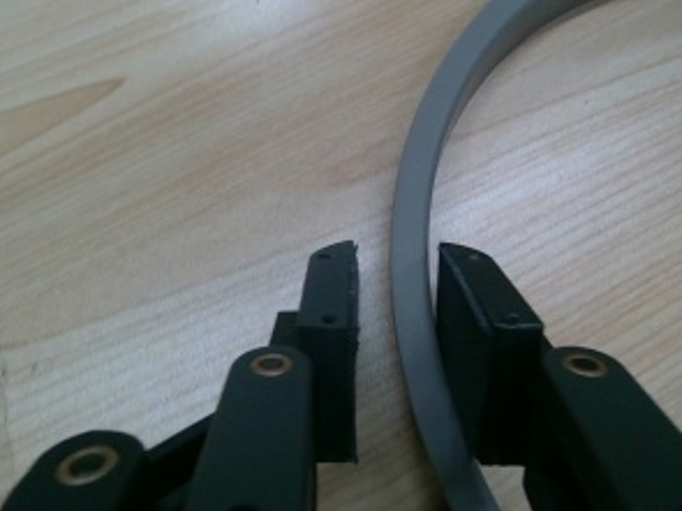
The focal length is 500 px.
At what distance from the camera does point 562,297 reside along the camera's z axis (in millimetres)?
113

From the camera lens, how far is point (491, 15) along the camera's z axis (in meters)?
0.113

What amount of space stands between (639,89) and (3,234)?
16.6cm

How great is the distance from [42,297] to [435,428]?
0.092m

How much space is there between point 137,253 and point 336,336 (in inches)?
2.64

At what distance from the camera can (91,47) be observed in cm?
14.0

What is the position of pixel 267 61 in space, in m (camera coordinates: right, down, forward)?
(-0.020, -0.053, 0.137)

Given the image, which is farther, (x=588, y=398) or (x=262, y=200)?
(x=262, y=200)

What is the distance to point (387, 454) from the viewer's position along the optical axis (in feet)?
0.339

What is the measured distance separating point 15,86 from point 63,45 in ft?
0.057

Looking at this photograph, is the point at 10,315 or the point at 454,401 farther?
the point at 10,315

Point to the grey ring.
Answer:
(419, 213)

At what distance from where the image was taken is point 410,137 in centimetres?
10.1

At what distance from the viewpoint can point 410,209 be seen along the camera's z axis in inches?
3.81

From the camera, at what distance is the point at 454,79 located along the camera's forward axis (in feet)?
0.348

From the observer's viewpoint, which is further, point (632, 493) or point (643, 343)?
point (643, 343)

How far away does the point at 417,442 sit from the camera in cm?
10.4

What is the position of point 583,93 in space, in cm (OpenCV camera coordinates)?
(6.5, -4.3, 13.2)
